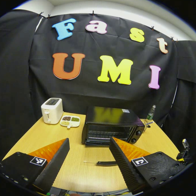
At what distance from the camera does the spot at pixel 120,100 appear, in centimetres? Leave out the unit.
87.1
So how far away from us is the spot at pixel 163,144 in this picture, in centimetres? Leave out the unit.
45.0
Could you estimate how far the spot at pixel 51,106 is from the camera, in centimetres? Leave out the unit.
54.4
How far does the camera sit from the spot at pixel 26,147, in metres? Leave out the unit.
0.300
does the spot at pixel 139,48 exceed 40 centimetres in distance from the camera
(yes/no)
Yes.
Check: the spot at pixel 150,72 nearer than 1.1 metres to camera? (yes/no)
Yes.
